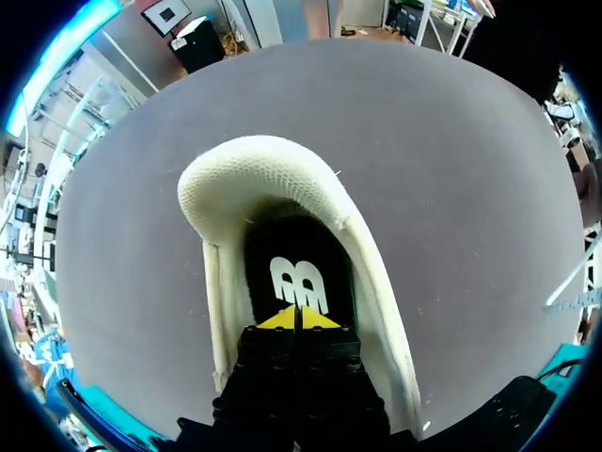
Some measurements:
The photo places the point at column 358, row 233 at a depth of 0.063 meters.
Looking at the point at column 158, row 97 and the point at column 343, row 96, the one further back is the point at column 158, row 97.
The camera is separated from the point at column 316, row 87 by 0.188 meters.
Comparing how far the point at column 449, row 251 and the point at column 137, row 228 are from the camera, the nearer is the point at column 449, row 251.
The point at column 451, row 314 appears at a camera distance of 0.128 meters.
